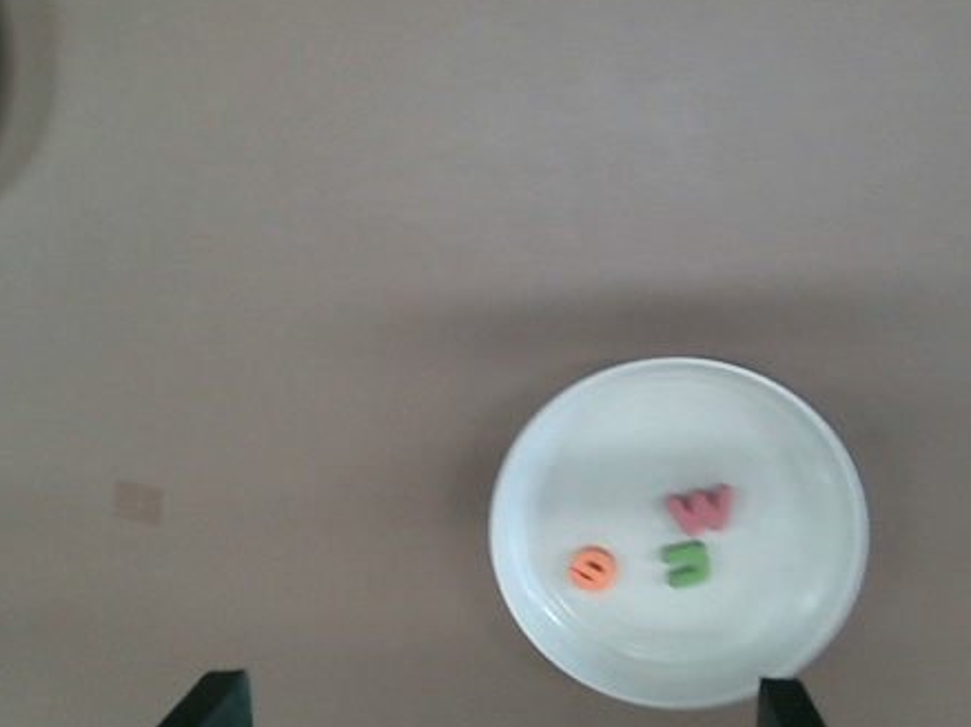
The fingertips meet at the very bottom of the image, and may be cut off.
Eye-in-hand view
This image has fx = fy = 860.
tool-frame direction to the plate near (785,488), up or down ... down
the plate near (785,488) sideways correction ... right: 13.1 centimetres
